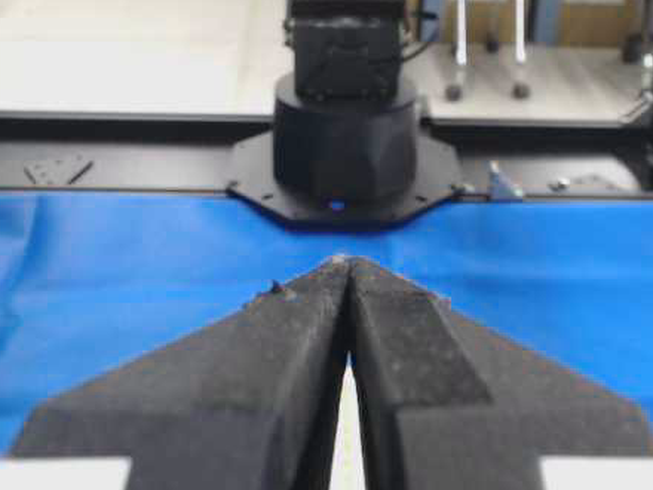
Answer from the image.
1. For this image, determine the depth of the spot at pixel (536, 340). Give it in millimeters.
Maybe 625 mm.
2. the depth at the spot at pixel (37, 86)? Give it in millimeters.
It's about 3019 mm away.
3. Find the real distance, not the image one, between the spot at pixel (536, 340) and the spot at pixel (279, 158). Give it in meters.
About 0.262 m.
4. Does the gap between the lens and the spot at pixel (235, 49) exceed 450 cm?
No.
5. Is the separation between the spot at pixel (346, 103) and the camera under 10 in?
No.
